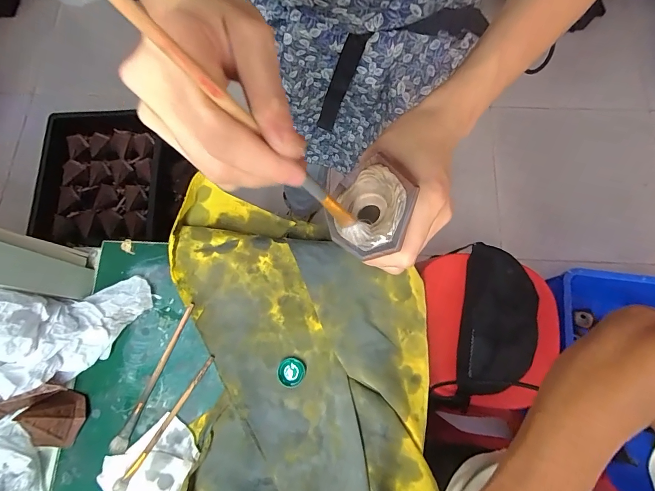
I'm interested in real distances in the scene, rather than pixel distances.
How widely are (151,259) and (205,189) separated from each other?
125 mm

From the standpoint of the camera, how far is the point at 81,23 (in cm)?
141.1

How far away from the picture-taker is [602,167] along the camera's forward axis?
133.1 cm

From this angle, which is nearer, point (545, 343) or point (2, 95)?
point (545, 343)

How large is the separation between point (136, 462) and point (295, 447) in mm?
179

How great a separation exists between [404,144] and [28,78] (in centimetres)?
165.4

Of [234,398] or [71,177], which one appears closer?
[234,398]

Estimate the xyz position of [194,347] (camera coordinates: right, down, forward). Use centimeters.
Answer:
(-16.4, 12.7, 44.0)

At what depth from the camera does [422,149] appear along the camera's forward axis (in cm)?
24.0

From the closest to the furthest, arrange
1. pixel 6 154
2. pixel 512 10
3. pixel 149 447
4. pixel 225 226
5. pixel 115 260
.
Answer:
pixel 512 10 → pixel 149 447 → pixel 115 260 → pixel 225 226 → pixel 6 154

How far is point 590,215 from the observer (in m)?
1.32

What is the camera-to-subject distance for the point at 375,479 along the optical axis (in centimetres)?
38.1

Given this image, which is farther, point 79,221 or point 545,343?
point 79,221

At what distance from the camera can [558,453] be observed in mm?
244

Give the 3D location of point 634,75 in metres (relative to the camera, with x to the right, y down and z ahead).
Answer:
(1.128, -0.626, 1.312)

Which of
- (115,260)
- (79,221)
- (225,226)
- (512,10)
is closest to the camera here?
(512,10)

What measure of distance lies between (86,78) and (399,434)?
1701 mm

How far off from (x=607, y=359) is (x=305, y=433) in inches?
12.04

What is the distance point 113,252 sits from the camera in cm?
47.1

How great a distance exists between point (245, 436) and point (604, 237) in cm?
140.0

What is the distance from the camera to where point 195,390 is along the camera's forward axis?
424 mm

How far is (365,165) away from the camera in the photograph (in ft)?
0.78

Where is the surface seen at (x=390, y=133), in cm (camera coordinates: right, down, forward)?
(4.4, -7.9, 25.2)
